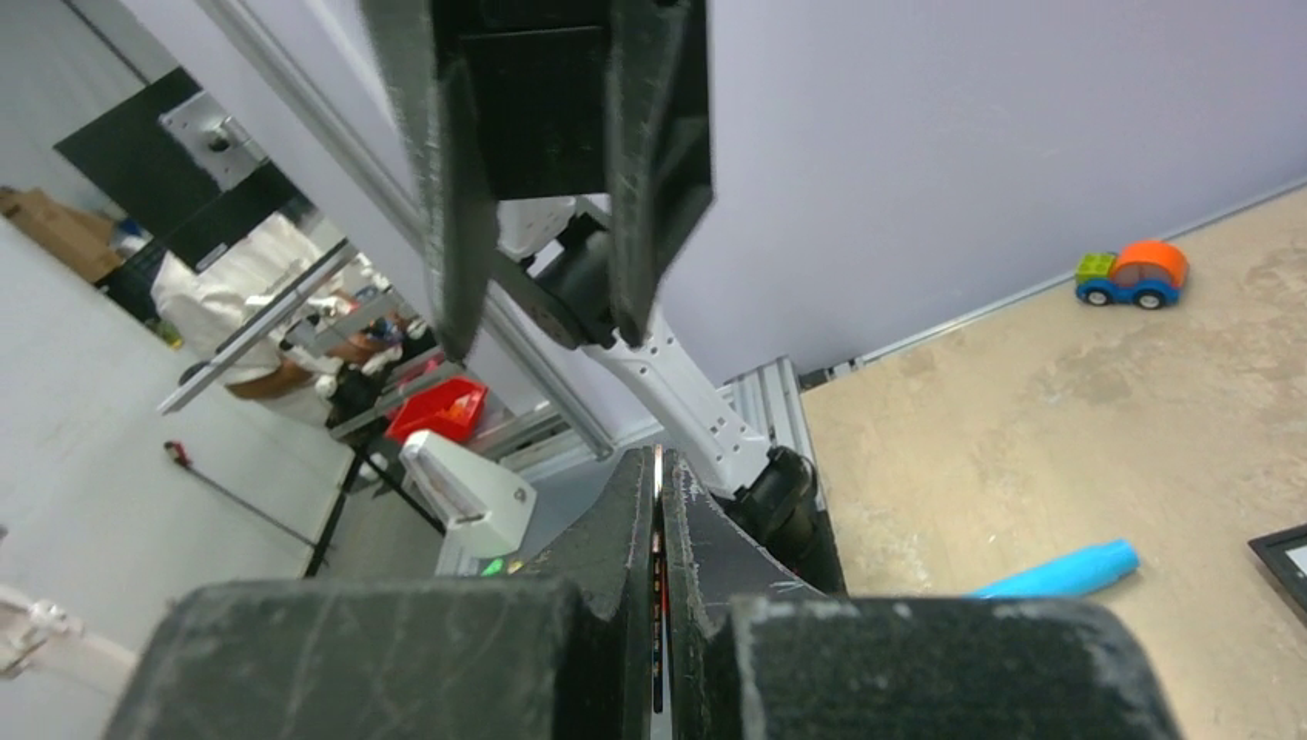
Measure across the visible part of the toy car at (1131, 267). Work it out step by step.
Real size ≈ 6.2 cm
Opposite edges: (1131, 244), (1131, 302)
Apparent size = 302 - 244 = 58 px
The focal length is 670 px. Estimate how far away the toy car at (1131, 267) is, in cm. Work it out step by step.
Depth = focal length × real size / apparent size = 670 × 6.2 / 58 = 71.6 cm
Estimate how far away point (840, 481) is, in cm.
75.4
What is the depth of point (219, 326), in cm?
155.4
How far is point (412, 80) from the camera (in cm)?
15.4
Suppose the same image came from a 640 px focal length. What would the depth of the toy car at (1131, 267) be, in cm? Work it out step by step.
Depth = focal length × real size / apparent size = 640 × 6.2 / 58 = 68.4 cm
